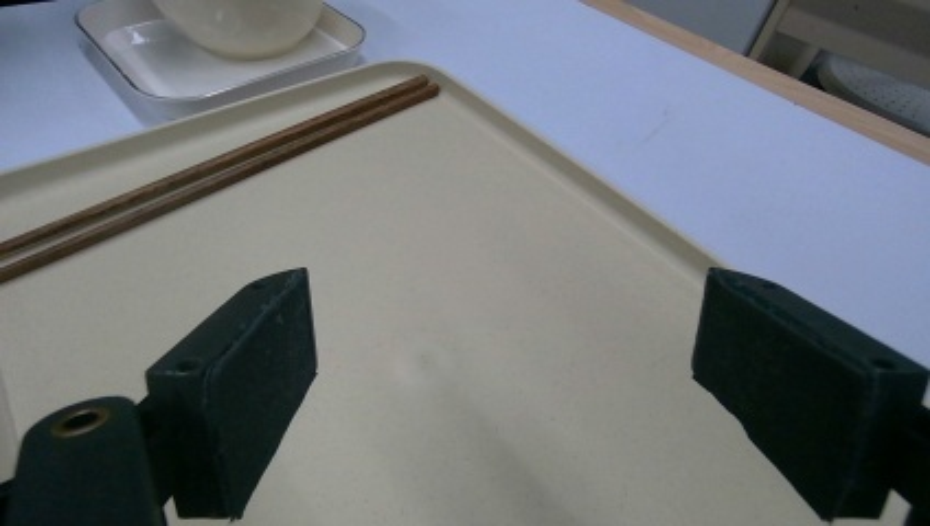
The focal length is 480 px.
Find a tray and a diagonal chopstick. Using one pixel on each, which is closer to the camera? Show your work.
Tray: at (169, 77), depth: about 30.2 cm
Diagonal chopstick: at (189, 185), depth: about 23.7 cm
Comparison: 23.7 < 30.2
Closer to the camera: diagonal chopstick
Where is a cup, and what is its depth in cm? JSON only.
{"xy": [251, 29], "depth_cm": 29.6}
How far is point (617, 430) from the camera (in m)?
0.172
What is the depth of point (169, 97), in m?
0.261
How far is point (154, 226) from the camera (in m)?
0.219
